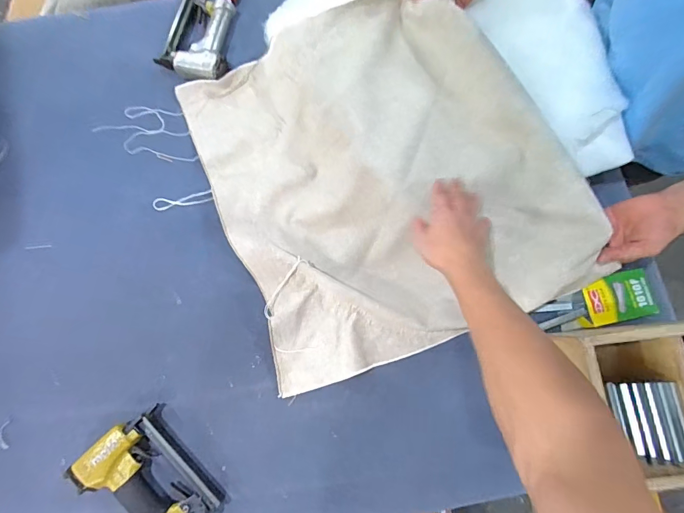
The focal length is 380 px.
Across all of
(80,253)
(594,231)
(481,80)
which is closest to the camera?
(594,231)

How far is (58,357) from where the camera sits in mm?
628

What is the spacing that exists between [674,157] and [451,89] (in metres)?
0.409

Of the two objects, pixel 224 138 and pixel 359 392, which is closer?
pixel 359 392

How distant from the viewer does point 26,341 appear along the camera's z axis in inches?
24.81

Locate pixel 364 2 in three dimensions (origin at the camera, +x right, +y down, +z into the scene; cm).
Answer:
(3.9, -45.3, 67.1)

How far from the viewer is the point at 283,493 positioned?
599mm

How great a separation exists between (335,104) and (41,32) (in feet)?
2.138

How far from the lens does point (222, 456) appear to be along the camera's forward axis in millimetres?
610

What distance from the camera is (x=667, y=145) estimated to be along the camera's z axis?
641 mm

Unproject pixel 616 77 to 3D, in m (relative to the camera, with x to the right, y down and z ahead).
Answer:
(0.450, -0.294, 0.617)

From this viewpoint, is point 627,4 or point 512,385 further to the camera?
point 627,4

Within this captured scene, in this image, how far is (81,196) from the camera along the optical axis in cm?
69.4

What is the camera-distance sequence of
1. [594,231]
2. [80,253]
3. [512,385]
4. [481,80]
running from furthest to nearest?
[80,253]
[481,80]
[594,231]
[512,385]

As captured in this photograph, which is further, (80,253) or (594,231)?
(80,253)

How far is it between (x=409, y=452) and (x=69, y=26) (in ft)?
3.436

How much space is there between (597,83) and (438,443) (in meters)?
0.623

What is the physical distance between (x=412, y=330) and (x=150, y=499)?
0.475 m

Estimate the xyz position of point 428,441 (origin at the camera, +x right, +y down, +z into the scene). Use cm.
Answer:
(13.7, 29.2, 60.5)

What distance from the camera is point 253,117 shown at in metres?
0.714

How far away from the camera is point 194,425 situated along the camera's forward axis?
2.011 feet

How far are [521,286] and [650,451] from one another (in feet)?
0.877

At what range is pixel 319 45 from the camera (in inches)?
25.71
